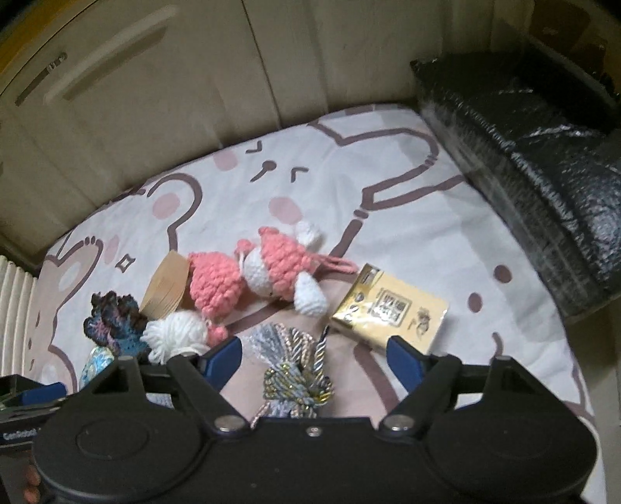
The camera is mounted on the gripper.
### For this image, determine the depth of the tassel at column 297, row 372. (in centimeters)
Roughly 18.3 cm

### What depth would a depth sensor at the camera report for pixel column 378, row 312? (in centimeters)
Roughly 20.3 cm

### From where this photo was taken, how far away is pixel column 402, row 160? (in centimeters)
Roughly 31.3 cm

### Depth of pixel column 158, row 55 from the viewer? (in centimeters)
Roughly 23.3 cm

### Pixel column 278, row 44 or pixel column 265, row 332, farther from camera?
Pixel column 278, row 44

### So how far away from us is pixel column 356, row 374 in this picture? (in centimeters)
Roughly 20.8 cm

